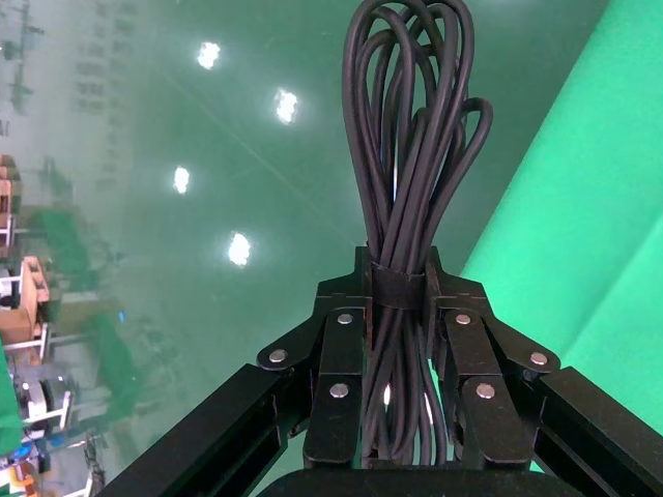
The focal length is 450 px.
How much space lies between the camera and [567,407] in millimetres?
91

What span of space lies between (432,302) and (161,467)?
0.266 feet

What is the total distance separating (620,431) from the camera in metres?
0.082

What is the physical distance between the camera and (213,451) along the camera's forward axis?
0.084m

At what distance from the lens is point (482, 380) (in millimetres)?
94

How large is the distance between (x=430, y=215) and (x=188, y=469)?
0.324 feet

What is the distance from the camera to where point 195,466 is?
8.0 cm

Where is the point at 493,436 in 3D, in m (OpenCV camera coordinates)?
(0.030, 0.035, 0.080)

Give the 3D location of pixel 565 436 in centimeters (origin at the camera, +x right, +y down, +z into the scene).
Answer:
(5.1, 4.1, 9.3)

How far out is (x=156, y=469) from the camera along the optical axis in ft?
0.258

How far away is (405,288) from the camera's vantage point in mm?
143

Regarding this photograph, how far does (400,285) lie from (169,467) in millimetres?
85

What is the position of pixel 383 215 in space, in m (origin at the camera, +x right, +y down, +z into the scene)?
(0.017, -0.011, 0.146)

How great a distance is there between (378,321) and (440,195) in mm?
46

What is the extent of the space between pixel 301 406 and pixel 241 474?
0.072 ft

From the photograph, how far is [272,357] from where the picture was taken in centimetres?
10.9

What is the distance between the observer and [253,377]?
0.334 feet

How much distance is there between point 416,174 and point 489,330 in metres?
0.051
